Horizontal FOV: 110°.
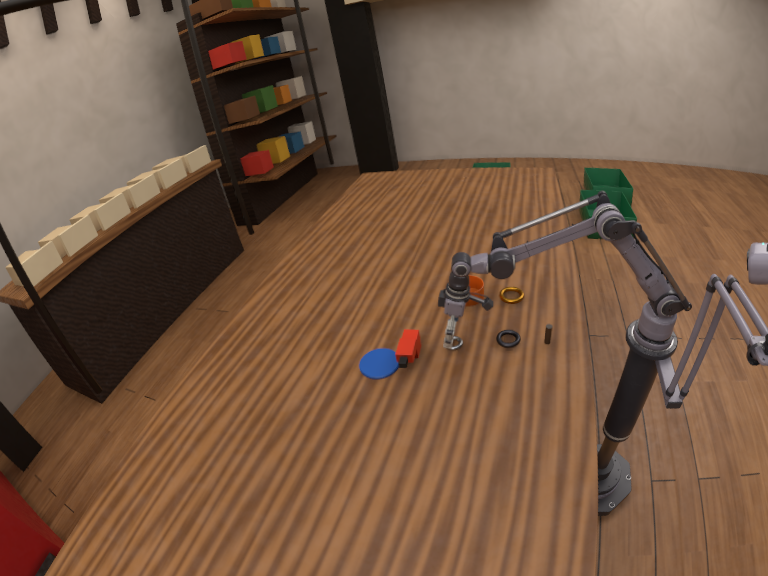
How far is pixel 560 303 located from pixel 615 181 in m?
3.582

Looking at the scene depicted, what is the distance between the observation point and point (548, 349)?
1.098 meters

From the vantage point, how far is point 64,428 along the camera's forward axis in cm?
221.8

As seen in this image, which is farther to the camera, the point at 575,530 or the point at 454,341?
the point at 454,341

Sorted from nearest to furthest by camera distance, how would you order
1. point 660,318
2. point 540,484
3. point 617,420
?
1. point 540,484
2. point 660,318
3. point 617,420

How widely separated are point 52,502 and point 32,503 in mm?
229

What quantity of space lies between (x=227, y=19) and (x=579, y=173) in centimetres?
449.3

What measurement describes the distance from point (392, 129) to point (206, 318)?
3.530 m

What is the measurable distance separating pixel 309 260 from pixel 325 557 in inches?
51.38

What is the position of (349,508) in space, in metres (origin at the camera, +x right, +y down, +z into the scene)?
(-0.078, 0.498, 0.805)

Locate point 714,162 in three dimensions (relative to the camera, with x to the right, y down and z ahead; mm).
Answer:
(4681, -1777, 4089)

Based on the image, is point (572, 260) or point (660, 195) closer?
point (572, 260)

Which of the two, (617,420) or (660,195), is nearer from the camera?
(617,420)

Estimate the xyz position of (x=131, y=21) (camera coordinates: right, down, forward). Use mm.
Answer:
(-2913, -3074, 3225)

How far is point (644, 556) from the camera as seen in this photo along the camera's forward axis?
3.693ft

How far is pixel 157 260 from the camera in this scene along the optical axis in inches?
116.59

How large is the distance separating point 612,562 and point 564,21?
17.531ft

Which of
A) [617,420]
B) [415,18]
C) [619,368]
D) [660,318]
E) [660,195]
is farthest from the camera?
[415,18]

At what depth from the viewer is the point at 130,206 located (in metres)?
2.821

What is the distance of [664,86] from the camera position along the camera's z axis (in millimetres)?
3832

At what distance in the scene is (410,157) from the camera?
5.625 m

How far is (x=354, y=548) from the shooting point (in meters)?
0.721

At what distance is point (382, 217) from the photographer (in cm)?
204.0
